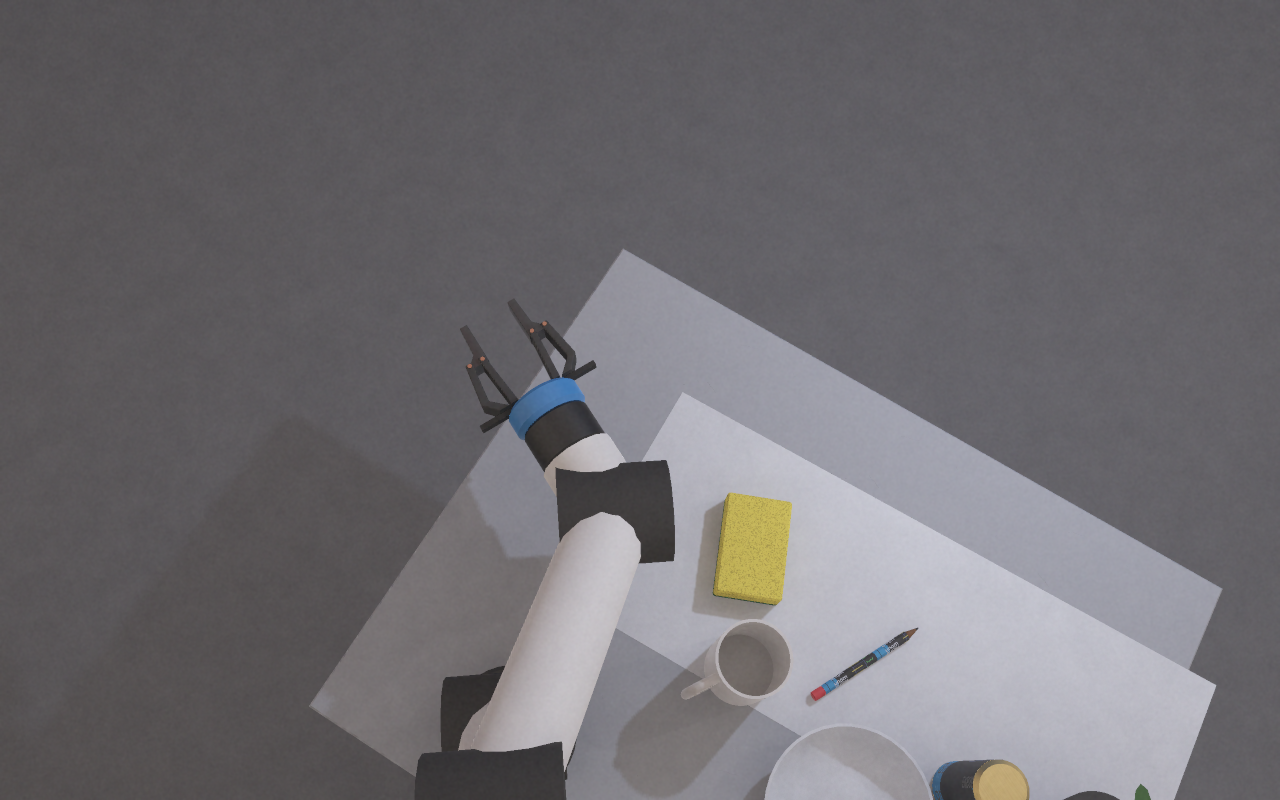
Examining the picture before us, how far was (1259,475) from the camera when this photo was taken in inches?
77.48

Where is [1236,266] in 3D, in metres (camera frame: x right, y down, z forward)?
(1.149, -0.257, 2.105)

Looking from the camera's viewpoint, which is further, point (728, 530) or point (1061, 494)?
point (1061, 494)

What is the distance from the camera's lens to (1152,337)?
2047 mm

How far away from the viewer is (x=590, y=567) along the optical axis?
38.11 inches

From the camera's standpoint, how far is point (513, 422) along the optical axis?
3.567ft

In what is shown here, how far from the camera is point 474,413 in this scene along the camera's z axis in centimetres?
193.3

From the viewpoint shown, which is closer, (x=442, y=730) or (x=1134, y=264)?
(x=442, y=730)

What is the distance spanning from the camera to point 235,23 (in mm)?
2173

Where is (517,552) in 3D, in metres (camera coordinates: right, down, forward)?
(-0.133, 0.166, 1.191)

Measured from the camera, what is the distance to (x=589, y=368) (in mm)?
1117

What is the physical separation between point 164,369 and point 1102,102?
188.1cm

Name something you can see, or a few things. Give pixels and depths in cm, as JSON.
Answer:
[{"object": "pencil", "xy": [862, 664], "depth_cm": 116.0}, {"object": "mug", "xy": [746, 664], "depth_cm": 115.9}]

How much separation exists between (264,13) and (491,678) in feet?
5.511

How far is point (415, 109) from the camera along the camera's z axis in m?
2.129

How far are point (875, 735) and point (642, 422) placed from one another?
41.7 centimetres

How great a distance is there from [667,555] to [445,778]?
1.047 feet

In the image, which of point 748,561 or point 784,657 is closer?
point 784,657
